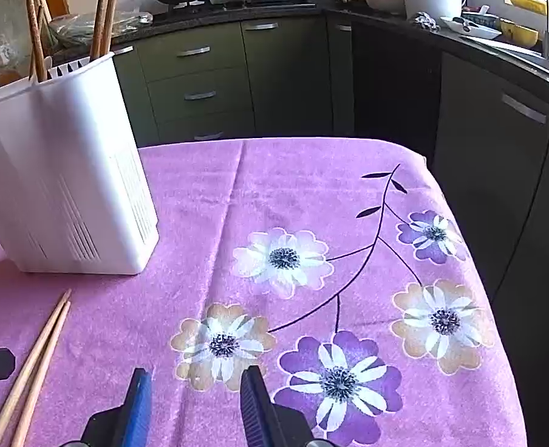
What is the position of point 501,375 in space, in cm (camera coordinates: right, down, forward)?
(14.5, 8.1, 18.5)

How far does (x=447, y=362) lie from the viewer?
19.6 centimetres

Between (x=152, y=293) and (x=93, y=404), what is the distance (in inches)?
3.64

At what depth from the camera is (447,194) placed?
100.2cm

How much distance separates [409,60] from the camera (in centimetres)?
102.2

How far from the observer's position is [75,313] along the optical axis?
9.34 inches

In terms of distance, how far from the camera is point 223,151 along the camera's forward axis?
1.410ft

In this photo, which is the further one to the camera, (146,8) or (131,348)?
(146,8)

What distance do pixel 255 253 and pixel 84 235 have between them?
127 millimetres

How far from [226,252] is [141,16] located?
1.714 metres

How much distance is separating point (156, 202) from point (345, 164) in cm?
19.6

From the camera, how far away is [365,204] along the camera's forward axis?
32.8 cm

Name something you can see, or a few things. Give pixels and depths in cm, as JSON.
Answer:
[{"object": "holder", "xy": [54, 181], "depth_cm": 21.1}]

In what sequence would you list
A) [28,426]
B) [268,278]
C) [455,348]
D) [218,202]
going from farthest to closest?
[218,202] → [268,278] → [455,348] → [28,426]

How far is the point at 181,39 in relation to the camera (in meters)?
1.510

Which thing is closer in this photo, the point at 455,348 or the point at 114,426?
the point at 114,426

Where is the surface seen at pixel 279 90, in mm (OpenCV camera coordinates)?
(48, -646, 1745)

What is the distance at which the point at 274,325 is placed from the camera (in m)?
0.225
